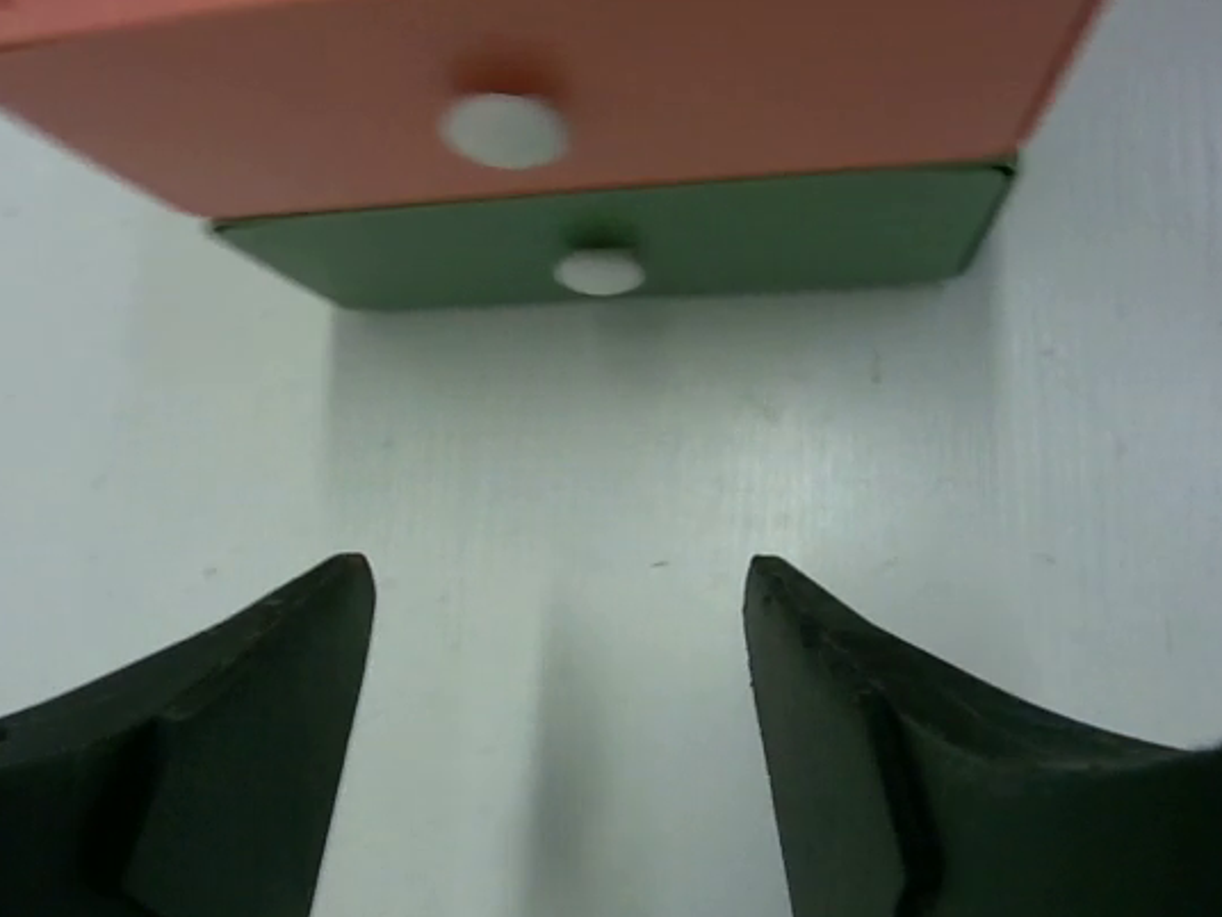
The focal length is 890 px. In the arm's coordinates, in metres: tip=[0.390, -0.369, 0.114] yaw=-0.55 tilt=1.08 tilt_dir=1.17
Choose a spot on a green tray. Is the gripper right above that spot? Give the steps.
Green tray: pixel (903, 226)
Where the gripper would land: (667, 600)
Offset right in the picture ≈ 0.065 m
Offset up in the picture ≈ 0.083 m
Picture right, in the arm's axes = (cos(yaw), sin(yaw)) = (cos(-0.55), sin(-0.55)) = (0.853, -0.523)
Picture up, in the arm's axes = (-sin(yaw), cos(yaw)) = (0.523, 0.853)
Move = offset right × picture right + offset up × picture up = 0.065 × (0.853, -0.523) + 0.083 × (0.523, 0.853) = (0.099, 0.037) m
New position = tip + move = (0.390, -0.369) + (0.099, 0.037) = (0.489, -0.332) m
Distance to move = √(0.099² + 0.037²) = 0.106 m
Lined up (within 0.02 m)? 0.106 ≥ 0.02, so no
